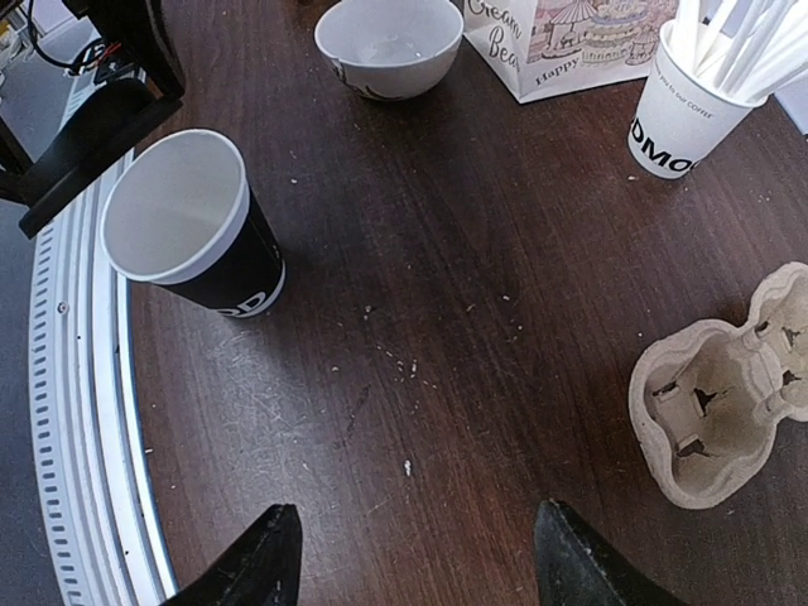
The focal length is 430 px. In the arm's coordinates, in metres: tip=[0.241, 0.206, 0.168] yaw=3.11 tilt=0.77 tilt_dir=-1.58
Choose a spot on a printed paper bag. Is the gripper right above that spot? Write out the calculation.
Printed paper bag: at (568, 38)
Where the gripper would land: (423, 485)
Gap right in the picture ≈ 0.123 m
Gap up in the picture ≈ 0.304 m
Picture right, in the arm's axes = (cos(yaw), sin(yaw)) = (cos(3.11), sin(3.11)) = (-1.000, 0.032)
Picture up, in the arm's axes = (-sin(yaw), cos(yaw)) = (-0.032, -1.000)
Move = gap right * picture right + gap up * picture up = 0.123 * (-1.000, 0.032) + 0.304 * (-0.032, -1.000) = (-0.133, -0.300) m
Goal = tip + move = (0.241, 0.206) + (-0.133, -0.300) = (0.108, -0.094) m
Length of the move = sqrt((-0.133)^2 + (-0.300)^2) = 0.328 m
Lined up (within 0.02 m)? 0.328 >= 0.02, so no
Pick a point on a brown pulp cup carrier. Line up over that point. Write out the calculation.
Brown pulp cup carrier: at (725, 393)
Where the gripper would land: (423, 485)
Gap right in the picture ≈ 0.201 m
Gap up in the picture ≈ 0.037 m
Picture right, in the arm's axes = (cos(yaw), sin(yaw)) = (cos(3.11), sin(3.11)) = (-1.000, 0.032)
Picture up, in the arm's axes = (-sin(yaw), cos(yaw)) = (-0.032, -1.000)
Move = gap right * picture right + gap up * picture up = 0.201 * (-1.000, 0.032) + 0.037 * (-0.032, -1.000) = (-0.202, -0.031) m
Goal = tip + move = (0.241, 0.206) + (-0.202, -0.031) = (0.039, 0.175) m
Length of the move = sqrt((-0.202)^2 + (-0.031)^2) = 0.204 m
Lined up before moving (within 0.02 m)? 0.204 >= 0.02, so no
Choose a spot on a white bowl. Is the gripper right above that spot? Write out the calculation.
White bowl: at (386, 44)
Where the gripper would land: (423, 485)
Gap right in the picture ≈ -0.022 m
Gap up in the picture ≈ 0.349 m
Picture right, in the arm's axes = (cos(yaw), sin(yaw)) = (cos(3.11), sin(3.11)) = (-1.000, 0.032)
Picture up, in the arm's axes = (-sin(yaw), cos(yaw)) = (-0.032, -1.000)
Move = gap right * picture right + gap up * picture up = -0.022 * (-1.000, 0.032) + 0.349 * (-0.032, -1.000) = (0.011, -0.350) m
Goal = tip + move = (0.241, 0.206) + (0.011, -0.350) = (0.252, -0.144) m
Length of the move = sqrt(0.011^2 + (-0.350)^2) = 0.350 m
Lined up (within 0.02 m)? 0.350 >= 0.02, so no
